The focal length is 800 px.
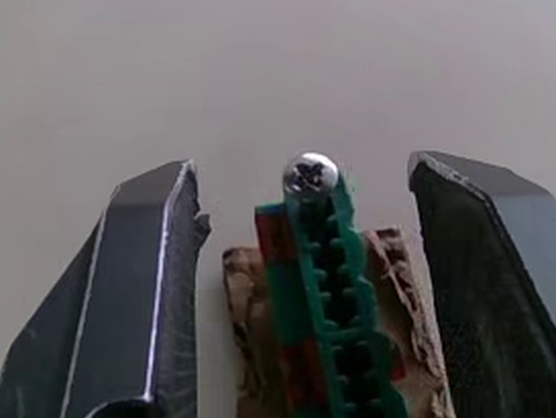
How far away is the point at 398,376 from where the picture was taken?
0.335ft

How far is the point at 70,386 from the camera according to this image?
0.06 metres

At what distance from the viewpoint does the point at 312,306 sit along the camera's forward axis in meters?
0.10

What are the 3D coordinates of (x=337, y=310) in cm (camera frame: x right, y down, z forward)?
(0.7, 1.2, 10.0)

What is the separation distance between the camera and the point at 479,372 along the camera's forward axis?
8.1cm

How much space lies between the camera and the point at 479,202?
80 mm

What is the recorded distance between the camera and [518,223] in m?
0.07

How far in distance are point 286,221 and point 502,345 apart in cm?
3.6

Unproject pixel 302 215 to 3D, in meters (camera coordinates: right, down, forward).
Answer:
(0.003, 0.001, 0.100)

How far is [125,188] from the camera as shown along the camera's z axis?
9.2cm

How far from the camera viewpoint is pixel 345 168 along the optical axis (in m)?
0.12

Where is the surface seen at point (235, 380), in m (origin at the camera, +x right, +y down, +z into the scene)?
(-0.006, 0.022, 0.105)

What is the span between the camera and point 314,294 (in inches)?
3.85

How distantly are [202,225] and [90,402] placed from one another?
0.06m
